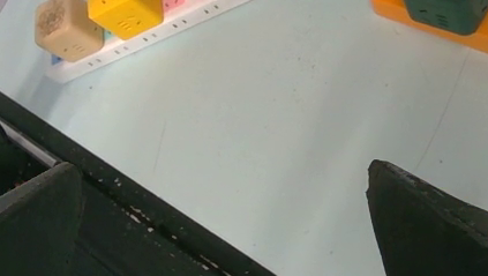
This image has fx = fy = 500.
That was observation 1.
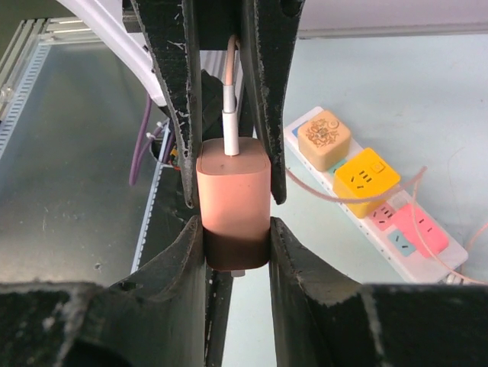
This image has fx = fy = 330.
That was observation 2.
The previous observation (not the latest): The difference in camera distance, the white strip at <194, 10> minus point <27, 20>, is -0.18 metres.
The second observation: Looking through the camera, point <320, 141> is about 0.44 metres away.
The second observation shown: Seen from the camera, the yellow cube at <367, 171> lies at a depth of 0.41 metres.
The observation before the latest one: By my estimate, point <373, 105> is 0.45 metres from the camera.
